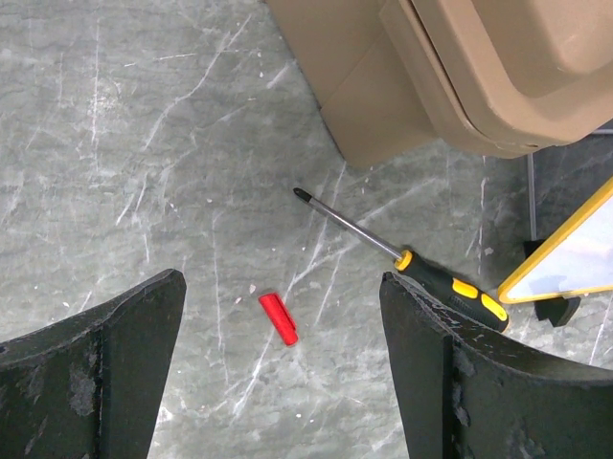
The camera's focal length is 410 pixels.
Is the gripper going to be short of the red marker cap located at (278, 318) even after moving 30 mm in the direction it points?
yes

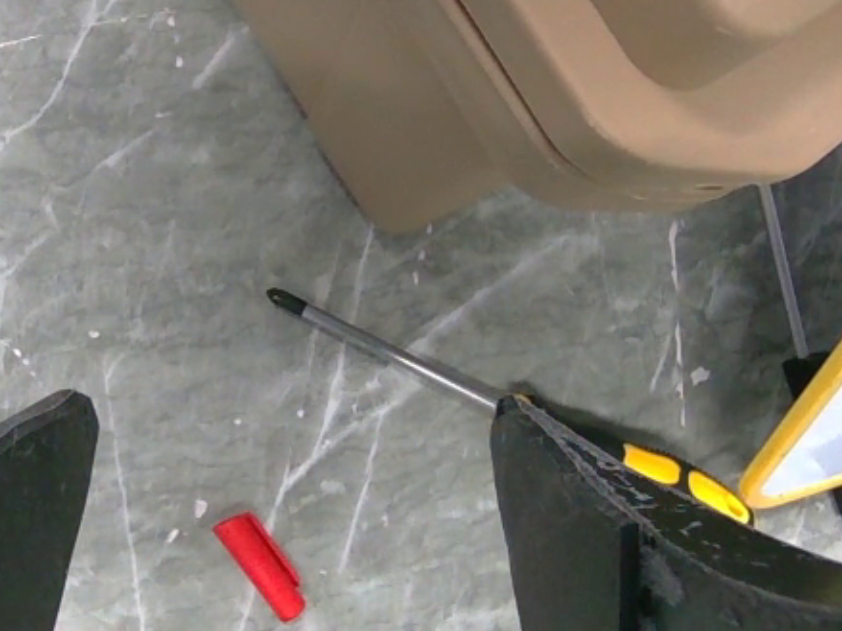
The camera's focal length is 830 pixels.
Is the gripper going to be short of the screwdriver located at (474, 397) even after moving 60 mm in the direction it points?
yes

